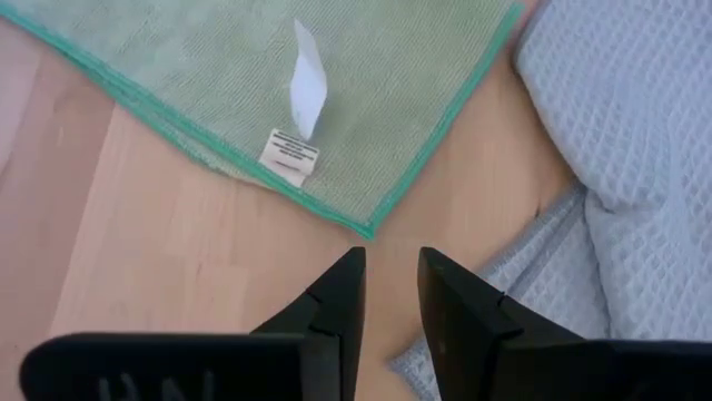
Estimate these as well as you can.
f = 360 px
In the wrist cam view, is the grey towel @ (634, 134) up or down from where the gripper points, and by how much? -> Up 2.8 cm.
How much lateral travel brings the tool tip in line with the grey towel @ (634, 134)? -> Right 12.7 cm.
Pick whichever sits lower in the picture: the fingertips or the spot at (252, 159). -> The fingertips.
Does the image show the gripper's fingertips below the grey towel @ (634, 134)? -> Yes.
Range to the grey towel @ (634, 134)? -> 17.7 cm.
